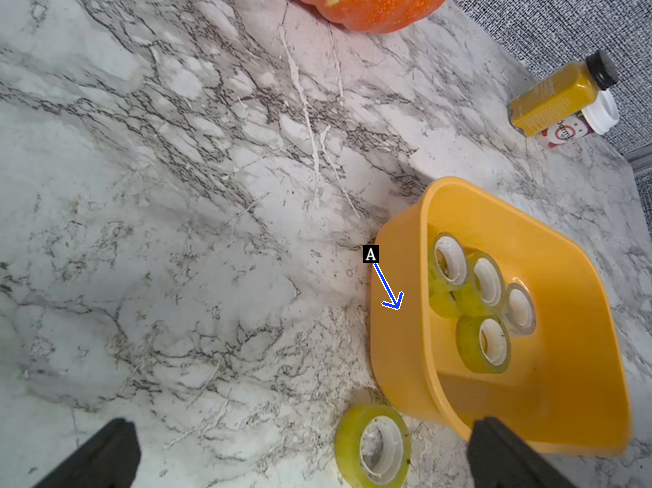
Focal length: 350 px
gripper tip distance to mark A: 5.3 inches
